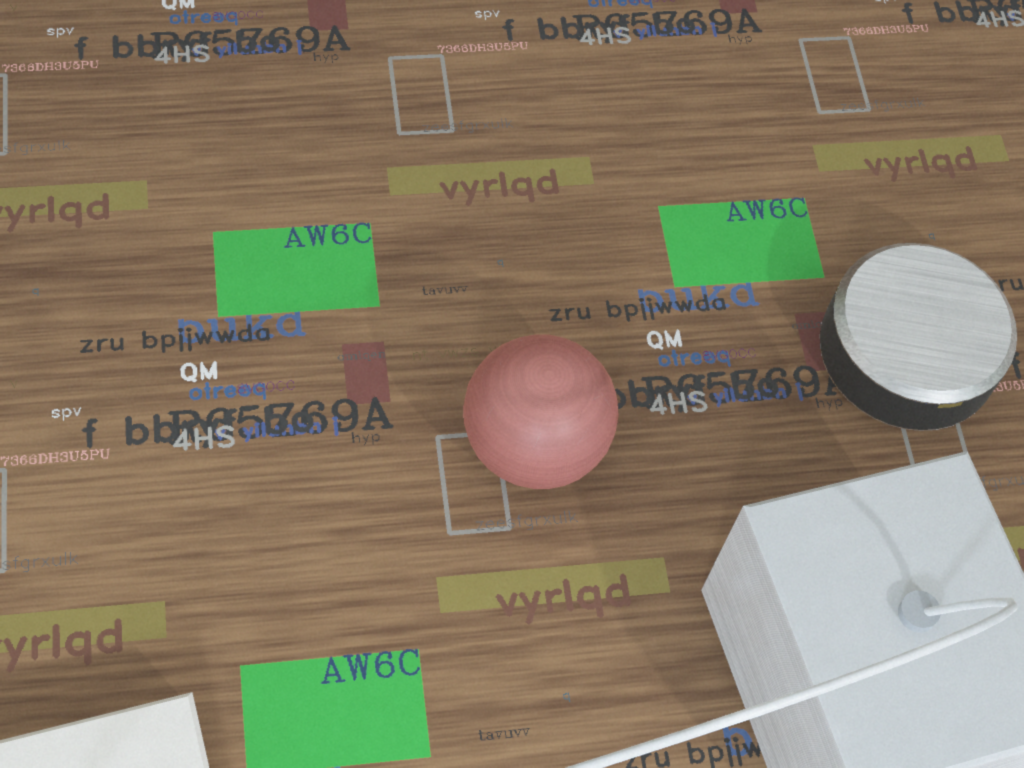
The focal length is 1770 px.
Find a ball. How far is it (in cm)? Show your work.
Position in the image: (540, 411)
Edge pixels: (486, 357), (595, 466)
Apparent size = √((595 − 486)² + (466 − 357)²) = 154 px
Physical size ≈ 6.5 cm
Depth = focal length × physical size ÷ apparent size = 1770 × 6.5 ÷ 154 = 74.7 cm
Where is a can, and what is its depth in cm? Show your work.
Position in the image: (917, 336)
Edge pixels: (833, 295), (1001, 379)
Apparent size = √((1001 − 833)² + (379 − 295)²) = 188 px
Physical size ≈ 8.4 cm
Depth = focal length × physical size ÷ apparent size = 1770 × 8.4 ÷ 188 = 79.1 cm
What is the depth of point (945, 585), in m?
0.677
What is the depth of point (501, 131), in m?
0.873
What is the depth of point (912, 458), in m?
0.806
